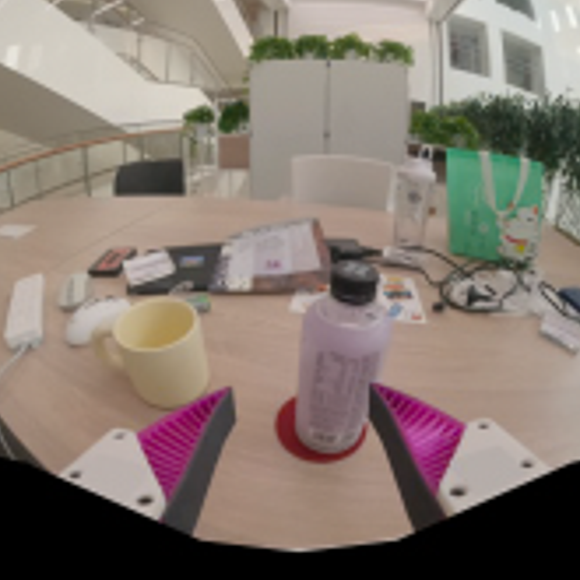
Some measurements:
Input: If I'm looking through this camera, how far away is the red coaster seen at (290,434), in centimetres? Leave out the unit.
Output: 27.5
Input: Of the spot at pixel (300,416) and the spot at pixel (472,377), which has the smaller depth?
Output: spot at pixel (300,416)
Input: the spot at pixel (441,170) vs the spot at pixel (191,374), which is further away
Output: spot at pixel (441,170)
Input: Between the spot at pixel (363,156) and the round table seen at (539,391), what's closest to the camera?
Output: round table seen at (539,391)
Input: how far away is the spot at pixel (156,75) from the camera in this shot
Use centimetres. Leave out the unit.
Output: 364.8
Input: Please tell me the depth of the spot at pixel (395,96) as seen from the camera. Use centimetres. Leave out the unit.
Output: 235.1
